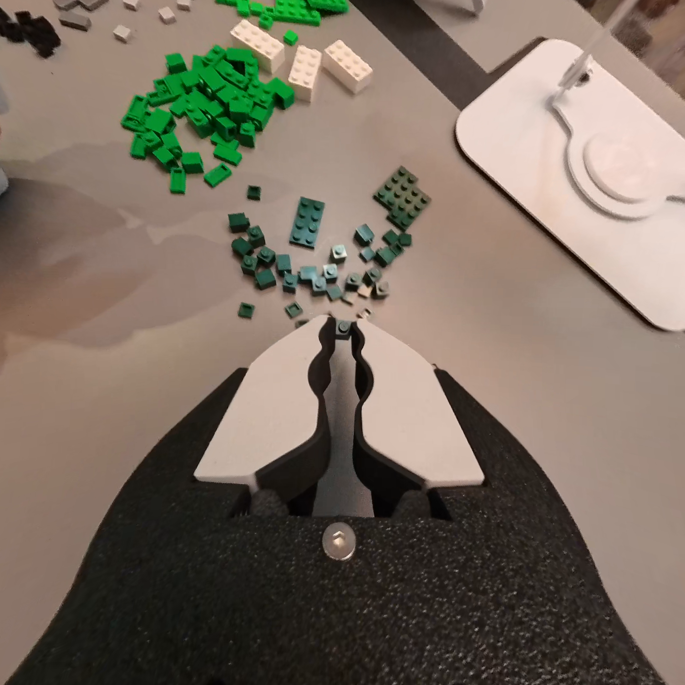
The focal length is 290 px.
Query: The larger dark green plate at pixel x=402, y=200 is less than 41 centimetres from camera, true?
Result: yes
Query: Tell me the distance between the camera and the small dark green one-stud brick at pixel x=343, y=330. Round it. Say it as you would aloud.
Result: fifteen centimetres
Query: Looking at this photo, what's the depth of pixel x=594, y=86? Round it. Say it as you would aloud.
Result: twenty-four centimetres
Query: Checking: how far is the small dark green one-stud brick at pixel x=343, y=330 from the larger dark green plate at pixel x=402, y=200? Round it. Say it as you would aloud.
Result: ten centimetres
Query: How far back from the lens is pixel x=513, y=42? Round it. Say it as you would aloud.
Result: twenty-four centimetres
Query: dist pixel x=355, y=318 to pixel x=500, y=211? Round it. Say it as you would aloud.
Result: thirteen centimetres
